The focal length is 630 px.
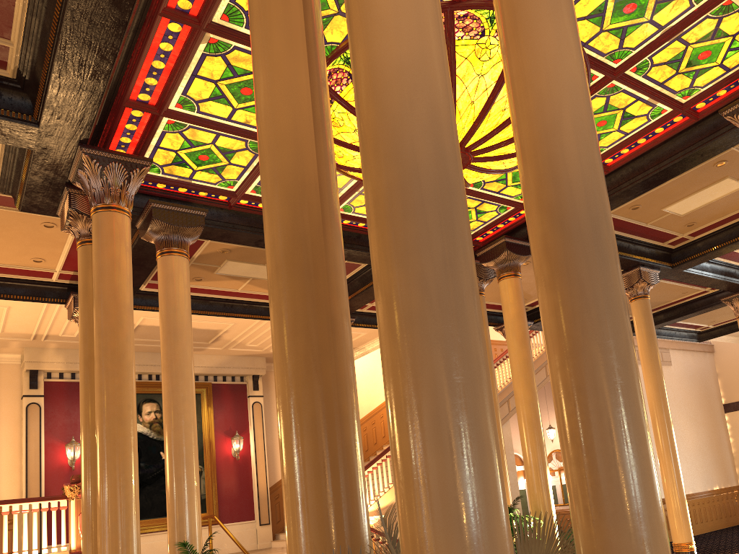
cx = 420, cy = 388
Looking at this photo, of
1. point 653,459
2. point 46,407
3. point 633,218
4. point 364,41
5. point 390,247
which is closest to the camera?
point 390,247

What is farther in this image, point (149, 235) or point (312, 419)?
point (149, 235)

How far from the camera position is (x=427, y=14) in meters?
2.16

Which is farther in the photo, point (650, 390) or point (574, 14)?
point (650, 390)

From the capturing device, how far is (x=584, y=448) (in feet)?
7.85

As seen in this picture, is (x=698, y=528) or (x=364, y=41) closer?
(x=364, y=41)

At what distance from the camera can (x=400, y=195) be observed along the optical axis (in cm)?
201

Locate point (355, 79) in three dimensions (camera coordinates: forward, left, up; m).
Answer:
(2.20, 0.24, 1.08)

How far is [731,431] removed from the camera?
23.1 m

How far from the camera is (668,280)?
13.6m

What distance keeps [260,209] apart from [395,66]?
21.5 ft

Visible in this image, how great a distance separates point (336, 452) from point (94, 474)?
4.82 metres

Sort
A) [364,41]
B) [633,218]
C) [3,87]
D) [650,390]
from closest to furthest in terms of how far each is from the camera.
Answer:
[364,41], [3,87], [633,218], [650,390]

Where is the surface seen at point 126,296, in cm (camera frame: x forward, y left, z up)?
(607, 284, 90)

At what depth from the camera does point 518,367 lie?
9270 mm

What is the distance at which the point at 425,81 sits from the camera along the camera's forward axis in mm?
2087

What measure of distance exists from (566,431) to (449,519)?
0.84 metres

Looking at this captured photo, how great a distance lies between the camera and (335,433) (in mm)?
2553

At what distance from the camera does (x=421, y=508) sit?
1.85 metres

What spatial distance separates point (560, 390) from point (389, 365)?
84cm

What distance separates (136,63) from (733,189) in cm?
824

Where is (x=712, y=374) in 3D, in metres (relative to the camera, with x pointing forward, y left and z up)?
(23.32, -10.91, 0.55)

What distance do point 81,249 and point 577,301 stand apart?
6.19m
